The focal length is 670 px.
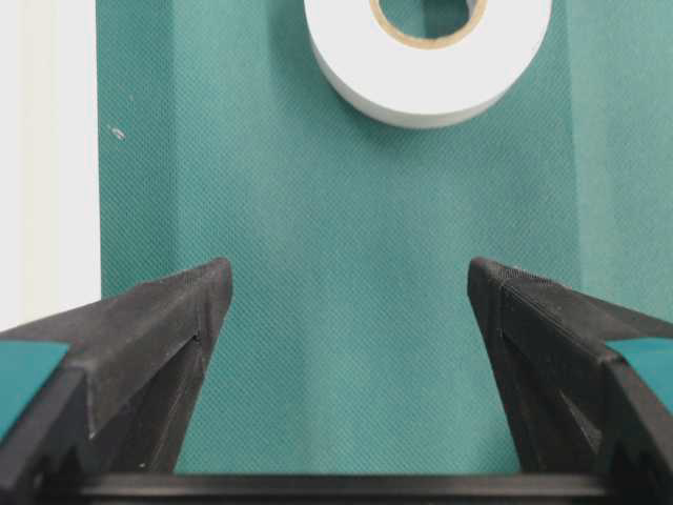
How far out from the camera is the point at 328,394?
0.214 m

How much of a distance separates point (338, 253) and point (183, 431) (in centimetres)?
9.3

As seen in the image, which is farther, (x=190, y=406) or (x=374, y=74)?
(x=374, y=74)

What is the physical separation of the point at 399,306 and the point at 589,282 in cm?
6.2

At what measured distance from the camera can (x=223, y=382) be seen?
214 mm

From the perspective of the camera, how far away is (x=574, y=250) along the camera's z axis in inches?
8.47

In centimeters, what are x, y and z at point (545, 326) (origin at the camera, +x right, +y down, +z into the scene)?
(3.8, 1.4, 11.6)

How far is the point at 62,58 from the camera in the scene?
0.181m

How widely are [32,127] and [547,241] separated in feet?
0.566

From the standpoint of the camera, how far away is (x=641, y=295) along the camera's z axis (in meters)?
0.214

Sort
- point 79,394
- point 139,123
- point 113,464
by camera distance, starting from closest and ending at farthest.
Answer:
point 79,394, point 113,464, point 139,123

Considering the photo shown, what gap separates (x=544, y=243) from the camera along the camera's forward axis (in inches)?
8.49

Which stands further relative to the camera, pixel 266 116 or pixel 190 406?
pixel 266 116

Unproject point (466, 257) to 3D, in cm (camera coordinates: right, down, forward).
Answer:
(4.5, 0.3, 21.6)

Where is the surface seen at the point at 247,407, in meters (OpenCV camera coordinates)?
(-0.025, 0.051, 0.214)

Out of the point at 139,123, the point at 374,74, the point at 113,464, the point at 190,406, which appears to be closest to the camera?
the point at 113,464

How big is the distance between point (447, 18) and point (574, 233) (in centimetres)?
8.2

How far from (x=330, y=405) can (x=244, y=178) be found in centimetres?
7.8

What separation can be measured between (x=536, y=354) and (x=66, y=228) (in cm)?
12.4

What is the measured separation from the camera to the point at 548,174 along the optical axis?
0.712 feet

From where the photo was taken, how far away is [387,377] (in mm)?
214

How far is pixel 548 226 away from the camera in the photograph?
0.216 metres

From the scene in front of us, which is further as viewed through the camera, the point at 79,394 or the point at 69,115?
the point at 69,115
